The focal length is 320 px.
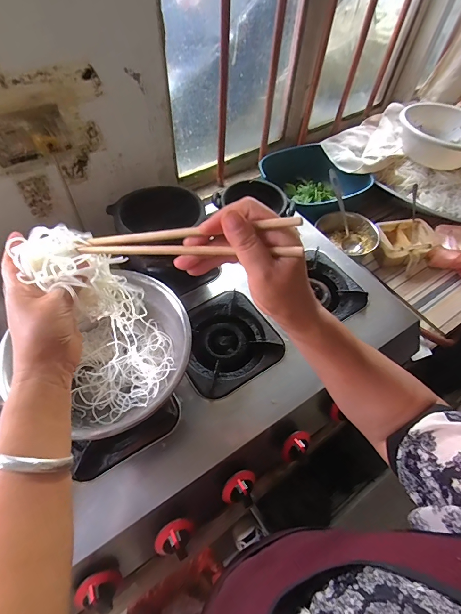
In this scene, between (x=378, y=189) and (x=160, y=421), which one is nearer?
(x=160, y=421)

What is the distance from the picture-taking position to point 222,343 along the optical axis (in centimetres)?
60.8

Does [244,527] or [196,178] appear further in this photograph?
[244,527]

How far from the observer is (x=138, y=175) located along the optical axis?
735 mm

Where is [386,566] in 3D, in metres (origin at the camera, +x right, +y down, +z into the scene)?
(0.113, 0.187, 0.233)

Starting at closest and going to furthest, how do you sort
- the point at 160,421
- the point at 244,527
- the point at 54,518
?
the point at 54,518
the point at 160,421
the point at 244,527

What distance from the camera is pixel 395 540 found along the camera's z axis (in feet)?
0.882

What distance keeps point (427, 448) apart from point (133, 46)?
0.726 metres

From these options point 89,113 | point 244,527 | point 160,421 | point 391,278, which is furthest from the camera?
point 244,527

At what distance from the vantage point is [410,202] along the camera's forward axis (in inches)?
35.06

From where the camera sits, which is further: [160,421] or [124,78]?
[124,78]

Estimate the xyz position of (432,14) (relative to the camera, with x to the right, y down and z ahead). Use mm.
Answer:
(679, -987, 1088)

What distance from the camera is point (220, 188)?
952mm

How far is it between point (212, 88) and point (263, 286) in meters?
0.709

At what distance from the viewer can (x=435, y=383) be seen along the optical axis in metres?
1.195

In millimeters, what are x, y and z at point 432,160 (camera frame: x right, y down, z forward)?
(578, -420, 926)

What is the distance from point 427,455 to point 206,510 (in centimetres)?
38.0

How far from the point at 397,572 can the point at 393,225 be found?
2.700ft

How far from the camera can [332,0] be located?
764mm

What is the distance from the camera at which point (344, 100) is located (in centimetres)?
107.5

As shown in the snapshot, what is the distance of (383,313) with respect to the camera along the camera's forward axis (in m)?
0.654

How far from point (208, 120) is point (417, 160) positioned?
0.619 metres

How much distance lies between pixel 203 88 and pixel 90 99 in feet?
0.977
